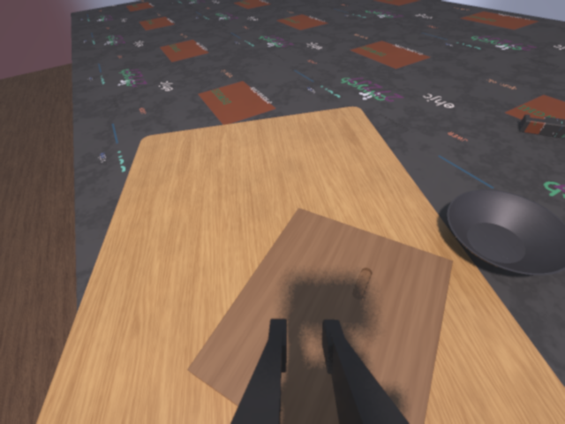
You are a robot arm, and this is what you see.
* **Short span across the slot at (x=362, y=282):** 0.9 centimeters
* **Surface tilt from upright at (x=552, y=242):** 47 degrees
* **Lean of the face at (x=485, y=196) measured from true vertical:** 41 degrees
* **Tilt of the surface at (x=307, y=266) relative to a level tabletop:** 0 degrees
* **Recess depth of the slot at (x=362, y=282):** 0.4 centimeters
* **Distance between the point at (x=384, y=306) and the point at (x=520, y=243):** 15.5 centimeters
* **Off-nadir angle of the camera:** 43 degrees
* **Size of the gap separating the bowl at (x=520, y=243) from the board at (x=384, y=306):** 1.5 centimeters
